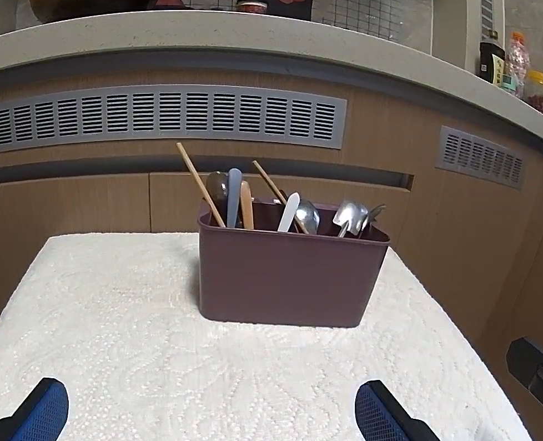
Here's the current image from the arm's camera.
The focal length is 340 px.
(1) How far from the stone counter @ column 154, row 35 is the white textured cloth @ column 187, row 404?
Solution: 42.9 centimeters.
(2) Which one's further back, the white textured cloth @ column 187, row 404 or the maroon plastic utensil holder @ column 290, row 276?
Solution: The maroon plastic utensil holder.
(3) Which is the more faraway one, the stone counter @ column 154, row 35 or the point at column 176, row 316?
Solution: The stone counter @ column 154, row 35.
(4) Looking at this photo, is the point at column 373, row 436 or the point at column 11, row 259 farther from where the picture was taken?
Solution: The point at column 11, row 259.
